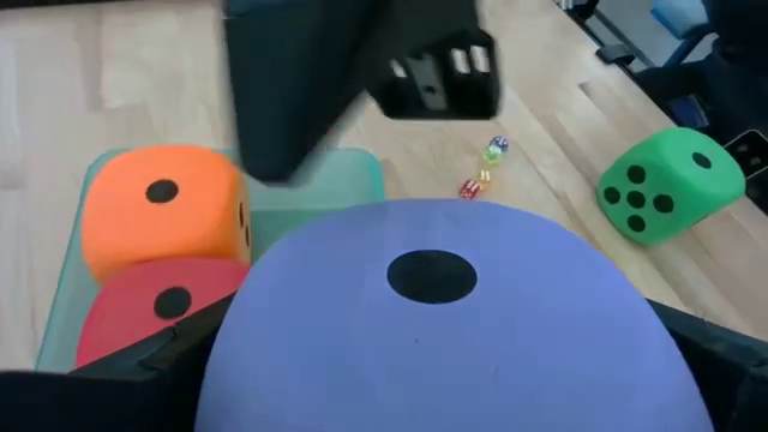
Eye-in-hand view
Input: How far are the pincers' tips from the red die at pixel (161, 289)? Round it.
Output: It's 14 centimeters.
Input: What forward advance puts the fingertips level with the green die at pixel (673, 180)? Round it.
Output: Looks like 21 centimeters.
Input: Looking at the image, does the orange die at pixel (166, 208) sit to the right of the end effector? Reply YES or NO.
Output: NO
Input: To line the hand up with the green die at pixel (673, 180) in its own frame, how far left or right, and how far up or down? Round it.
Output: Move the gripper 22 centimeters right and 2 centimeters down.
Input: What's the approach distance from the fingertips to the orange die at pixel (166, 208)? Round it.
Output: Approx. 11 centimeters.
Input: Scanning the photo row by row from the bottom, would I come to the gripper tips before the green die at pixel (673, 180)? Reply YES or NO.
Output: YES.
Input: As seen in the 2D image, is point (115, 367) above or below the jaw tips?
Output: Point (115, 367) appears below the jaw tips in the 2D image.
